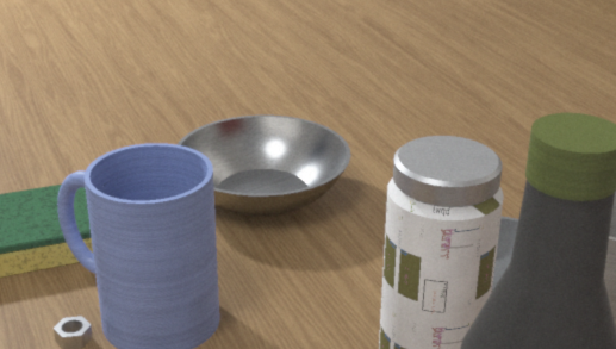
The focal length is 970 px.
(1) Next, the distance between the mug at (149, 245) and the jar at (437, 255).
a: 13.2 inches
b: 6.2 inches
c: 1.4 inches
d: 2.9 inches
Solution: b: 6.2 inches
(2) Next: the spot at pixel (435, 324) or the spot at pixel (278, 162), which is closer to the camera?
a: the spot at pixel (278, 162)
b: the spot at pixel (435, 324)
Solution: b: the spot at pixel (435, 324)
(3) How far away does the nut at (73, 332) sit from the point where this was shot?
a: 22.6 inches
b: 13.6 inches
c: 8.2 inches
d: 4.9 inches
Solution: a: 22.6 inches
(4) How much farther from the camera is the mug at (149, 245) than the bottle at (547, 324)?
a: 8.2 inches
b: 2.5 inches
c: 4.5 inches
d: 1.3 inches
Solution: a: 8.2 inches
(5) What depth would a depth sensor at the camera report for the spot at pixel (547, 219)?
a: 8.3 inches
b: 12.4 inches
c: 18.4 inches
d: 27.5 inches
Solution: b: 12.4 inches
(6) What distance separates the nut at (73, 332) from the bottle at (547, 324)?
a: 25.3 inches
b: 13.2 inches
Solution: b: 13.2 inches
